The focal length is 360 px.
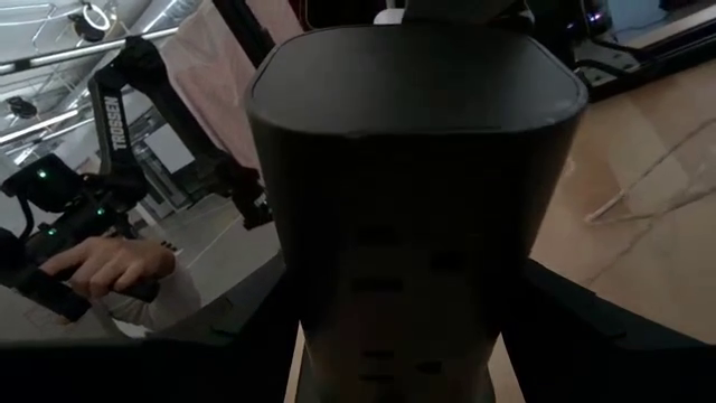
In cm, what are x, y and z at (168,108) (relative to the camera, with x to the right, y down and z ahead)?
(-33.2, -16.5, 61.9)

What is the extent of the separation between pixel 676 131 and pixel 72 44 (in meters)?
4.459

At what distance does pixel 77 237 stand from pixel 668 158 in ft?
2.083

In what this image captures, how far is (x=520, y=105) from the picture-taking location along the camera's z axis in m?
0.054

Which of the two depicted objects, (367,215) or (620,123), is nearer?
(367,215)

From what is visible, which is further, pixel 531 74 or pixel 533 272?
pixel 533 272

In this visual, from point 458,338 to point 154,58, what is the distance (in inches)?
25.55

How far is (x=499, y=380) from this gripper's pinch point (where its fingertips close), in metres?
0.166

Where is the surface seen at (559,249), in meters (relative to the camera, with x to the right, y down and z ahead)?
(0.160, 0.036, 0.288)

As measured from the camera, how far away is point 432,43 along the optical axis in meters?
0.071

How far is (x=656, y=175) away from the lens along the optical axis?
11.83 inches

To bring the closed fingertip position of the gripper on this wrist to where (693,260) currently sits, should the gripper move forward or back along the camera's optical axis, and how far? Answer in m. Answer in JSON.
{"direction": "forward", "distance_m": 0.115}

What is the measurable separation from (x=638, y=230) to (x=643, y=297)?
6.6 centimetres

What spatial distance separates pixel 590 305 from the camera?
69 millimetres

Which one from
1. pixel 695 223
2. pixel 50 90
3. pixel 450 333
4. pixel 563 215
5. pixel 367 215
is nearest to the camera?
pixel 367 215

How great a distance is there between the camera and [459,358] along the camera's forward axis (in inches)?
3.49

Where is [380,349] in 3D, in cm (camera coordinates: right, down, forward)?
(0.5, 3.5, 8.6)

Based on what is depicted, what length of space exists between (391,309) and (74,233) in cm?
51.1

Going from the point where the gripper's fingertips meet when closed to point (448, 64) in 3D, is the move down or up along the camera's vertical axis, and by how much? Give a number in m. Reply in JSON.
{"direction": "up", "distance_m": 0.043}

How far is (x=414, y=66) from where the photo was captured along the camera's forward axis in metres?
0.064

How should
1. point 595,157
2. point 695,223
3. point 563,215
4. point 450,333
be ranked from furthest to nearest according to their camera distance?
point 595,157 > point 563,215 > point 695,223 > point 450,333

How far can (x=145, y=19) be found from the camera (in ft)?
11.056

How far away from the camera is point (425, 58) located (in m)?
0.066

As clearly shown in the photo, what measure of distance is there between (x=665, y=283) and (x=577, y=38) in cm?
33.1

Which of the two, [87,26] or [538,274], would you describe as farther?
[87,26]

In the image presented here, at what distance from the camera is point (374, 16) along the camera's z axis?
190 mm

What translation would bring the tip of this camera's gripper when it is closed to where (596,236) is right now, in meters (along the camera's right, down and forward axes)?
(0.173, 0.007, 0.171)
